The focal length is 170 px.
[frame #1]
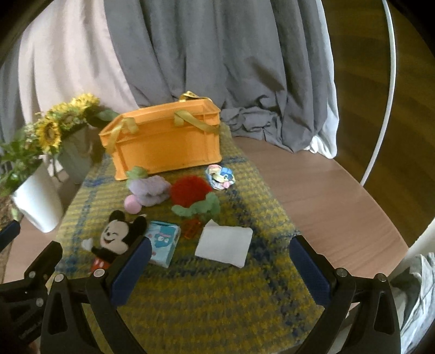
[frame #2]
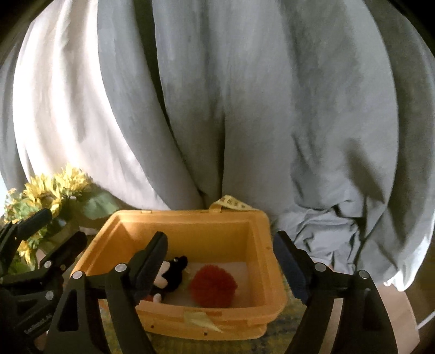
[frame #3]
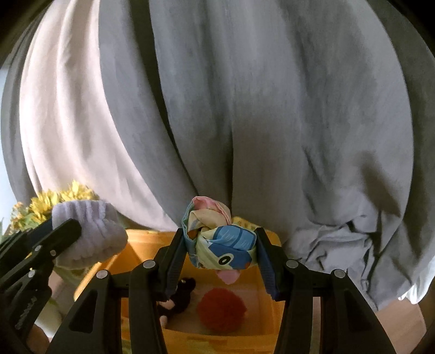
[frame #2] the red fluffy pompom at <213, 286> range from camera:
22.8 cm.
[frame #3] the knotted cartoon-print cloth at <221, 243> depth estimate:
9.5 cm.
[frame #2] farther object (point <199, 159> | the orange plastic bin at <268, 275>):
Point <199, 159>.
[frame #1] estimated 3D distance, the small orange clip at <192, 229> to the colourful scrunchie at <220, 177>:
12.0 cm.
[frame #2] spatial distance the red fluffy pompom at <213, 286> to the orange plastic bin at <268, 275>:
9.9 cm.
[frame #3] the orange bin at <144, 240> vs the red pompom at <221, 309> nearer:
The red pompom.
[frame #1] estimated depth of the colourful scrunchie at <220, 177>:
33.7 cm.
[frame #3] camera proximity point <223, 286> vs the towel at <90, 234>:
The towel at <90, 234>.
